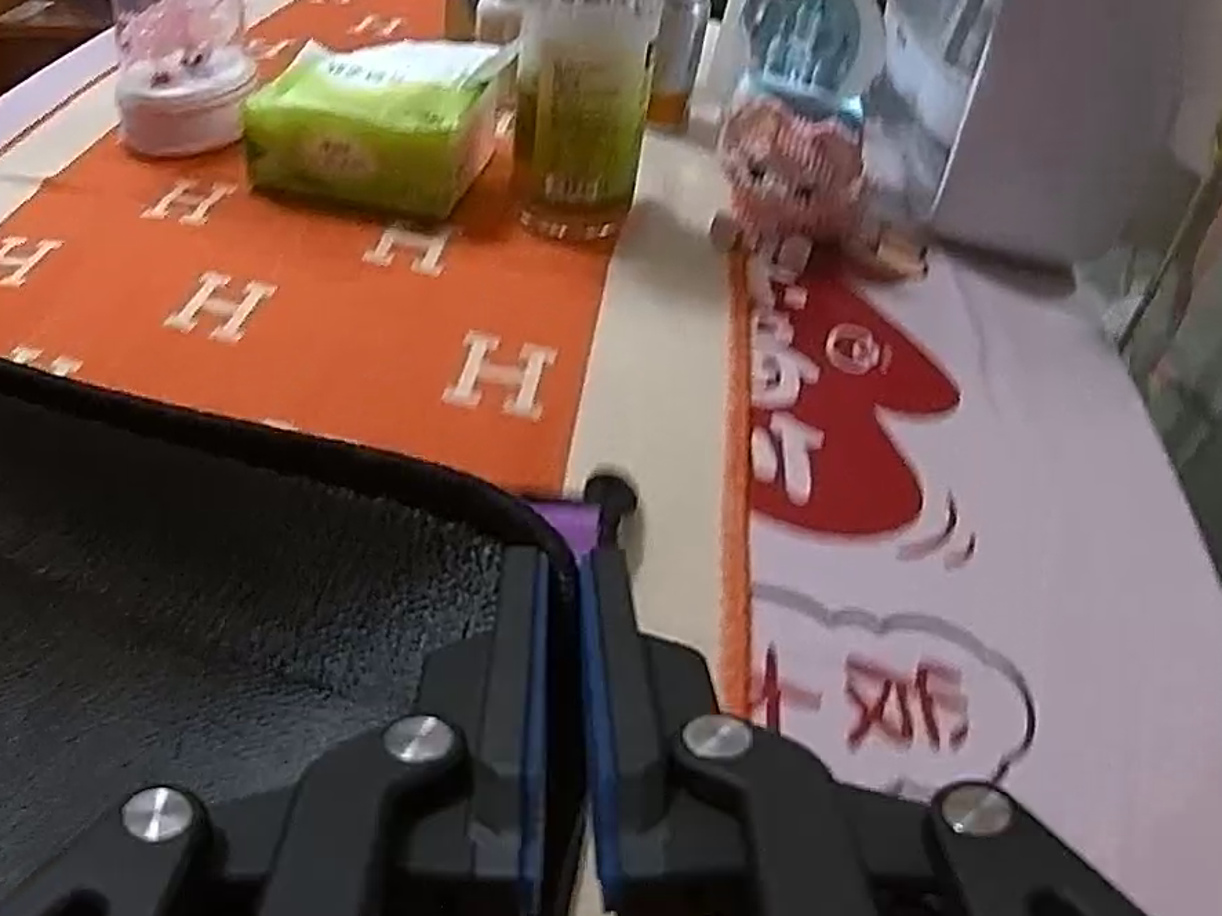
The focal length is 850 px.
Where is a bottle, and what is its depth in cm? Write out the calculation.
Pixel: (591, 21)
Endpoints: (520, 49), (649, 67)
Apparent span = √((649 - 520)² + (67 - 49)²) = 130 px
True span ≈ 6.8 cm
Depth = focal length · true span / apparent span = 850 · 6.8 / 130 = 44.5 cm
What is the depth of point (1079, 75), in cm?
42.3
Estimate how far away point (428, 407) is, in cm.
36.4
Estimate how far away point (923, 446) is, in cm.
37.8
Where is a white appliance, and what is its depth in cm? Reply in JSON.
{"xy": [1073, 26], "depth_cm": 40.3}
